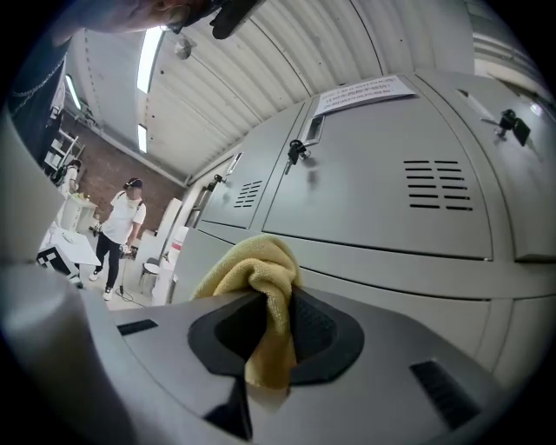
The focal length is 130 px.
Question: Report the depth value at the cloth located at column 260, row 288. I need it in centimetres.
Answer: 8.9 centimetres

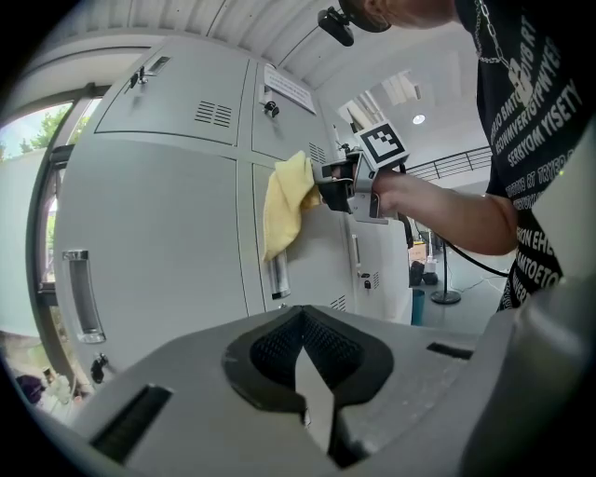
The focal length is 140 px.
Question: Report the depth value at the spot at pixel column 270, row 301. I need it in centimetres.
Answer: 23.2 centimetres

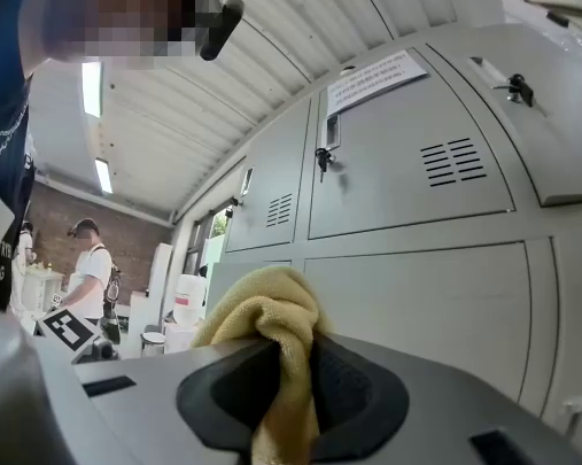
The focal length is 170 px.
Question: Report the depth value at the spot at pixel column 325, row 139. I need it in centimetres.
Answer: 32.1 centimetres

